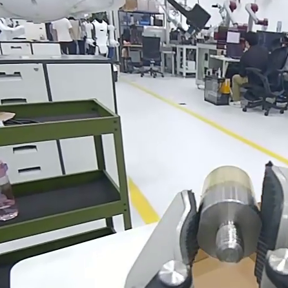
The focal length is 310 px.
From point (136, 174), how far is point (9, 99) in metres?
1.091

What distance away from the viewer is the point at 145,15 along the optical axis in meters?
6.553

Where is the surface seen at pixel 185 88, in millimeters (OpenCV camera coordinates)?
(707, -1014, 5901)

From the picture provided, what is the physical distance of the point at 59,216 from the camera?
3.800 ft

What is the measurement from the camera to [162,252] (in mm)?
96

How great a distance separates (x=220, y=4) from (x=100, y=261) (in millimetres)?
6932

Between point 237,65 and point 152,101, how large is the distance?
1.375 m

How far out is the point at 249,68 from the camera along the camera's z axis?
437.8cm

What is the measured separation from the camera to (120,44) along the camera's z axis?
6367mm

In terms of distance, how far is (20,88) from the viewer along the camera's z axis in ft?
5.773

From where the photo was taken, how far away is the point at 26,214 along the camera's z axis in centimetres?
123.7

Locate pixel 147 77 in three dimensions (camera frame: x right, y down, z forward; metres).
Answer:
(0.049, -1.313, 6.632)

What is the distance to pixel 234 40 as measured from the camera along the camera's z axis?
4.963 m

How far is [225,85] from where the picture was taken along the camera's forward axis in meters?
4.697

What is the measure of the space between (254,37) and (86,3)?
4.522 metres

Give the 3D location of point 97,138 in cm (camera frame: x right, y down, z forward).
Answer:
(-19.0, -1.8, 137.6)
